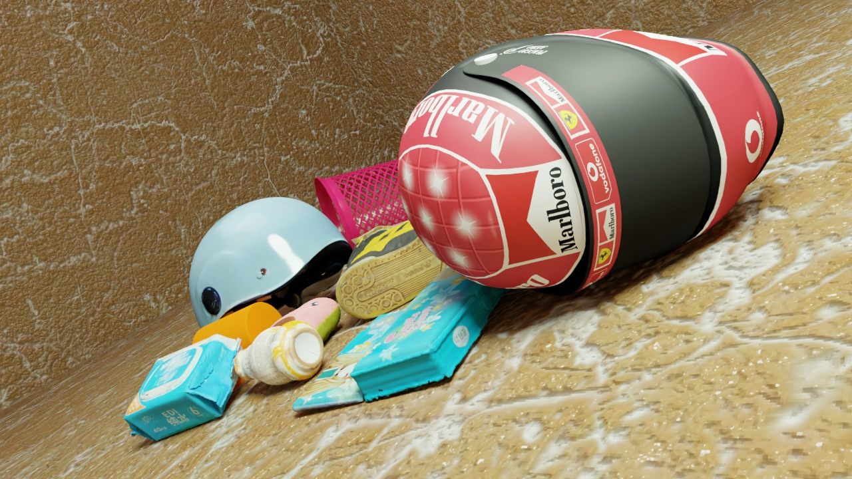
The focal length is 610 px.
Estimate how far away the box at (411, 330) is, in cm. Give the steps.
Opposite edges: (302, 410), (478, 283)
True size ~ 20.9 cm
Size in the image = sqrt((478 - 302)**2 + (410 - 283)**2) = 217 px
Depth = focal length * true size / size in the image = 610 * 20.9 / 217 = 58.8 cm
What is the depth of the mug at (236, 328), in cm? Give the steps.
Opposite edges: (193, 343), (271, 306)
True size ~ 11.0 cm
Size in the image = sqrt((271 - 193)**2 + (343 - 306)**2) = 86 px
Depth = focal length * true size / size in the image = 610 * 11.0 / 86 = 78.0 cm
